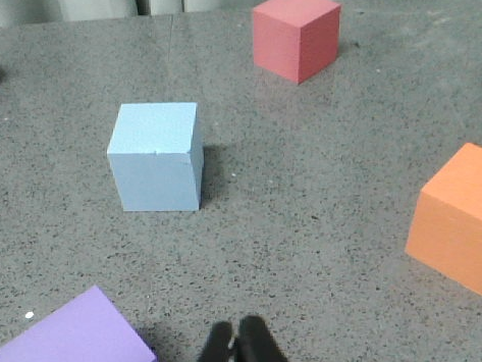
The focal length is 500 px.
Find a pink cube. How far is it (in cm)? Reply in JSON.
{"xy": [295, 23], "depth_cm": 46.8}
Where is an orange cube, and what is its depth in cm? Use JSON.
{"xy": [478, 211], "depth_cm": 29.5}
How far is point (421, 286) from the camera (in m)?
0.337
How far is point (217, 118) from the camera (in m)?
0.476
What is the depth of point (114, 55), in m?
0.565
